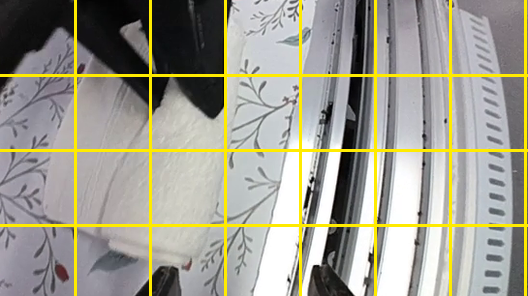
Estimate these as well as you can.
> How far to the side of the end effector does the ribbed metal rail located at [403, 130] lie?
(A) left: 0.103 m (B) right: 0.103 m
(B)
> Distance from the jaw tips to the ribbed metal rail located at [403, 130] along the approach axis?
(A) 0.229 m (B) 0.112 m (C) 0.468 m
(B)
